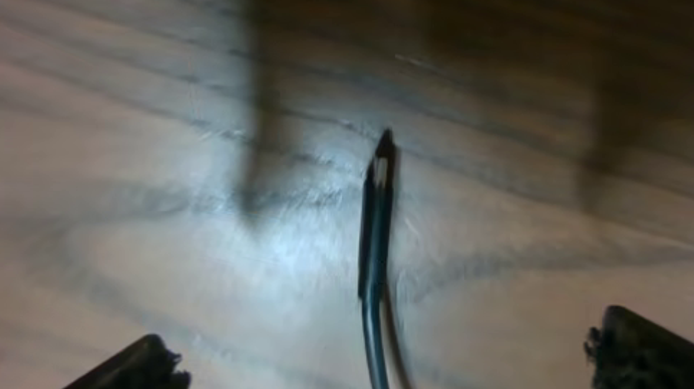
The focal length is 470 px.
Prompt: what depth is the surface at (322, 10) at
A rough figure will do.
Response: About 10 cm.

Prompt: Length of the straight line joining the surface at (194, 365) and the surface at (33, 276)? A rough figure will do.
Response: Roughly 5 cm.

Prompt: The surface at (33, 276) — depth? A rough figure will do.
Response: Depth: 14 cm.

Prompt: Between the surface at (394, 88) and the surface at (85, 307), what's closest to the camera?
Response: The surface at (394, 88).

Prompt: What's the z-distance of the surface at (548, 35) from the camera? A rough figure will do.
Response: About 10 cm.

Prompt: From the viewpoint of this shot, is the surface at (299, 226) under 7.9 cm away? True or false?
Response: False

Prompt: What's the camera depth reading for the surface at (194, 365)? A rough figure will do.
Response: Maybe 15 cm.

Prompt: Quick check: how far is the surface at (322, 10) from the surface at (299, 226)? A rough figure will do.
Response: About 5 cm, straight-line.

